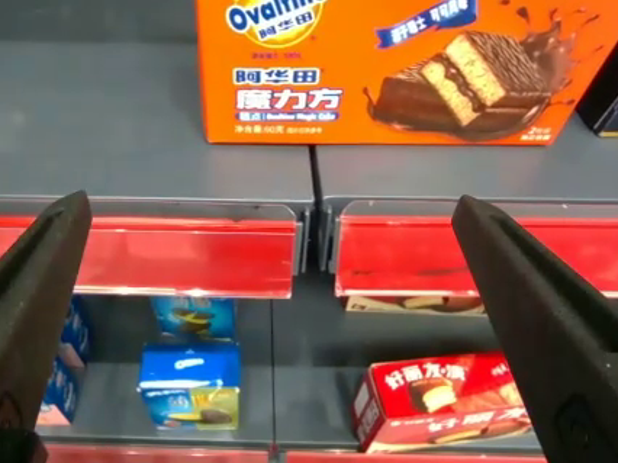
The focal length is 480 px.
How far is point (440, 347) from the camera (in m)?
0.598
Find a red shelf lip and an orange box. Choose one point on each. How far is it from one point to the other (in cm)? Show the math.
Red shelf lip: pixel (154, 254), depth ~ 21.6 cm
Orange box: pixel (361, 51), depth ~ 19.8 cm
Offset across the image ~ 12.4 cm
Depth offset = 21.6 - 19.8 = 1.8 cm
Total distance = sqrt(offset across the image**2 + depth offset**2) = sqrt(12.4**2 + 1.8**2) = 12.5 cm
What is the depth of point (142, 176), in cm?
22.6
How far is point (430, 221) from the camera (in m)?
0.210
